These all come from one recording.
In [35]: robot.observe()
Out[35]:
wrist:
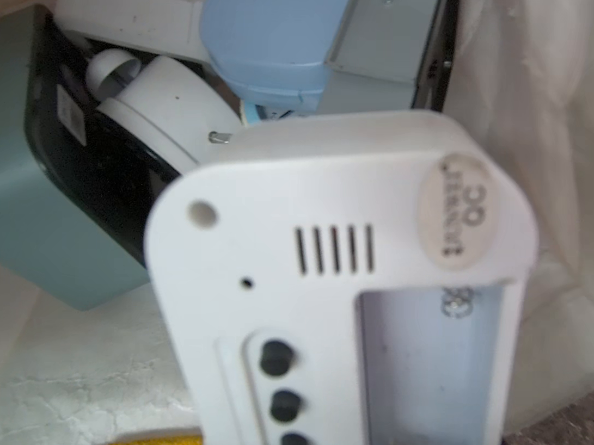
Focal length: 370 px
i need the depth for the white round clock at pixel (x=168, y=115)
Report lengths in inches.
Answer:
8.4in.
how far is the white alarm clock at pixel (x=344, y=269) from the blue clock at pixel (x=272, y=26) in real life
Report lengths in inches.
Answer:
6.5in.
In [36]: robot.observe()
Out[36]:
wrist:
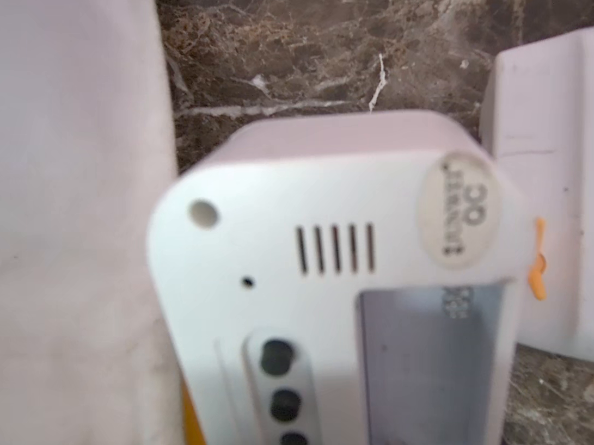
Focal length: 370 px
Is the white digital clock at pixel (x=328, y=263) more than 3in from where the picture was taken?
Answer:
Nope.
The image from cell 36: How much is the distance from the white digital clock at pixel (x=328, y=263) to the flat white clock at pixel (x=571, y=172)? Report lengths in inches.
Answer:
3.6in.
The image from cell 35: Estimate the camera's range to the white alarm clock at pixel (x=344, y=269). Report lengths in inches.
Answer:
2.0in.
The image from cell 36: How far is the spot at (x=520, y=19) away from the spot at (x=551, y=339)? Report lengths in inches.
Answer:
5.6in.
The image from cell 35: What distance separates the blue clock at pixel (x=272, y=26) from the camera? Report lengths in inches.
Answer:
7.3in.
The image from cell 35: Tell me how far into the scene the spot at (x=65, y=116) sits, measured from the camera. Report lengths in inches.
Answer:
7.4in.
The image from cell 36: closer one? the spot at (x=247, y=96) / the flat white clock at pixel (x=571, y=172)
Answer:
The flat white clock at pixel (x=571, y=172).
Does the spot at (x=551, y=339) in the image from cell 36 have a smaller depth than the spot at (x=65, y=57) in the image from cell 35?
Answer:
Yep.
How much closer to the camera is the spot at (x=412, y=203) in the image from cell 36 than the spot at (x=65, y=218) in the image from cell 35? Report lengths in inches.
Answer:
4.7in.
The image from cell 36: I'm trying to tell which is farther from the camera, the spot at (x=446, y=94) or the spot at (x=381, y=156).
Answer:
The spot at (x=446, y=94).
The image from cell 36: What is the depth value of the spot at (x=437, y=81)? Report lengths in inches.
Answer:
6.8in.
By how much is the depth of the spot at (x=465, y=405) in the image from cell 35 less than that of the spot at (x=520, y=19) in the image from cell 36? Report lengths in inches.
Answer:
3.8in.
